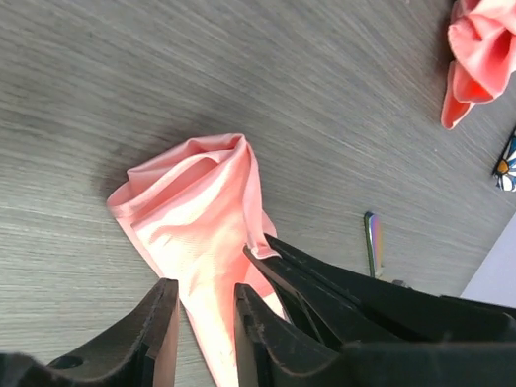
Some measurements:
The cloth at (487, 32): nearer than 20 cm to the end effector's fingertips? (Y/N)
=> N
